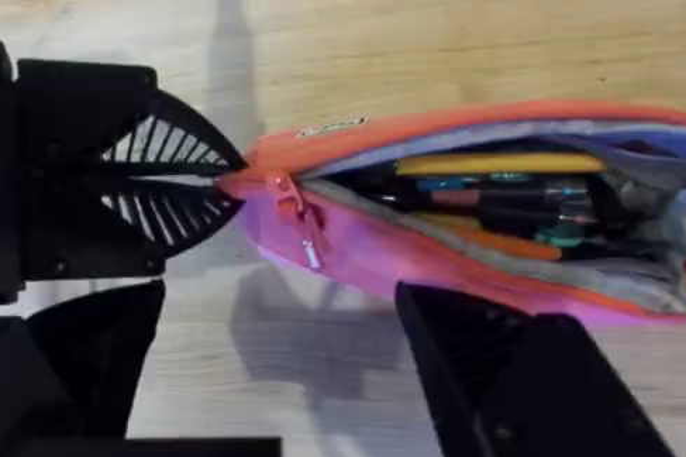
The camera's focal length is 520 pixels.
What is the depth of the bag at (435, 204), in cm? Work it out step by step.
Real size ~ 20.3 cm
Edges: (229, 194), (684, 217)
Size in the image = sqrt((684 - 229)**2 + (217 - 194)**2) = 456 px
Depth = focal length * real size / size in the image = 520 * 20.3 / 456 = 23.1 cm
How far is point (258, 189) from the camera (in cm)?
23.1
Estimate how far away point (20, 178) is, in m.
0.187
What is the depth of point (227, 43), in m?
0.339
